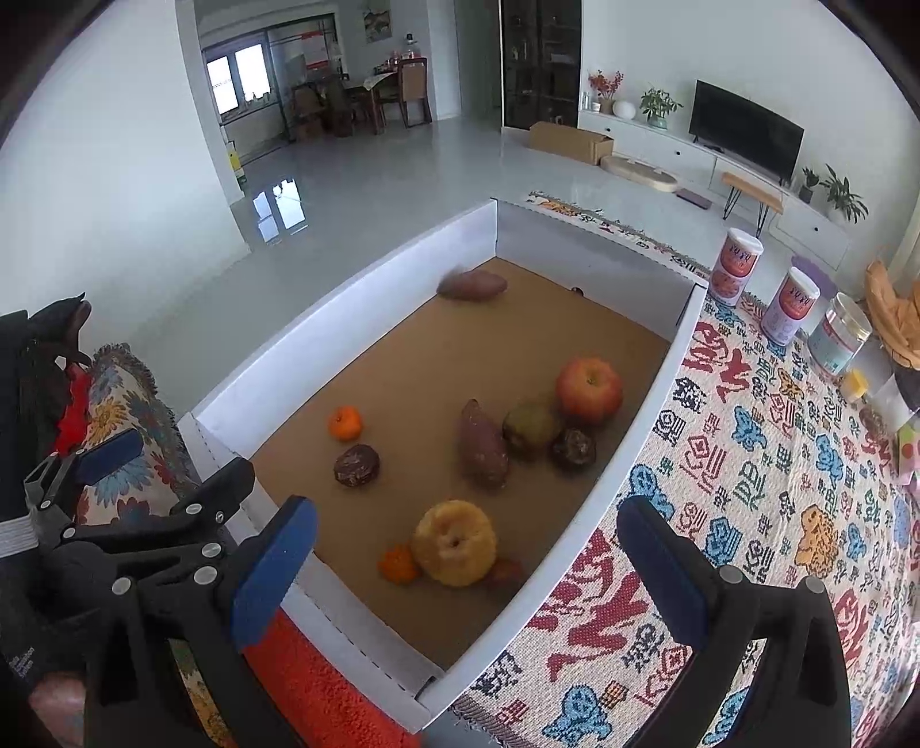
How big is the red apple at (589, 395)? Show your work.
Physical size: about 6.1 cm
Edge pixels: (589, 357), (589, 425)
Apparent size = 425 - 357 = 68 px
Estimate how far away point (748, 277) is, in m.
0.395
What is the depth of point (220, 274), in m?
1.522
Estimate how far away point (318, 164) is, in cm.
252.3
